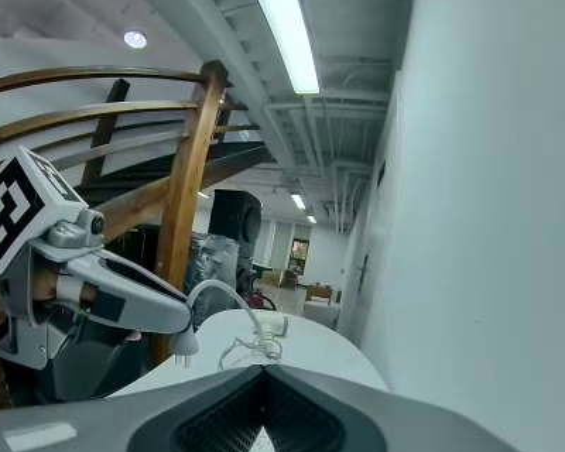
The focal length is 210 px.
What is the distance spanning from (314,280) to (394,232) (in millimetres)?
3070

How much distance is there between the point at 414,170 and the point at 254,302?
6.990 feet

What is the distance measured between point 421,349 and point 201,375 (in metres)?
0.483

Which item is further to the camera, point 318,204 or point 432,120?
point 318,204

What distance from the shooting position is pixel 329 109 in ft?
5.659

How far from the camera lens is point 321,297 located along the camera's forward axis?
3909mm

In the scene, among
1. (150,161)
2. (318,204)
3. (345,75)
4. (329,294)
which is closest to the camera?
(345,75)

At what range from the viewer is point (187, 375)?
1.188ft

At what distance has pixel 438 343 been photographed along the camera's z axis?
0.994 ft

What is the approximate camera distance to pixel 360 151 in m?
2.397

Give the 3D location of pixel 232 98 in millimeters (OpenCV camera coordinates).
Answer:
(-436, -1177, 1815)

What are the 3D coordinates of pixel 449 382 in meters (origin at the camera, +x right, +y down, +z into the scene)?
(0.264, 0.225, 0.226)

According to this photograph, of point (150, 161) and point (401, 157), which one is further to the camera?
point (150, 161)

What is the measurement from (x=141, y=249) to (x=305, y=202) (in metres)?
2.454

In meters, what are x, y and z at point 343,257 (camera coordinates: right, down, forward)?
(1.099, 0.547, 3.701)

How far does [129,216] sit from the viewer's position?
1.047 metres

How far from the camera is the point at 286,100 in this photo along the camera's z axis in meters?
2.040

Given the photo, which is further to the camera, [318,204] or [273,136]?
[318,204]

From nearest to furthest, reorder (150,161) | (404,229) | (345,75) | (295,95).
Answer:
1. (404,229)
2. (345,75)
3. (295,95)
4. (150,161)

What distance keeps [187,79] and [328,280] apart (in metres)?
3.470

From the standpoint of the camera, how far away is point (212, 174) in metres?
1.740

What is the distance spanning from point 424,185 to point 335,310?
10.477 ft

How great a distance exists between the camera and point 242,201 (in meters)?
2.570
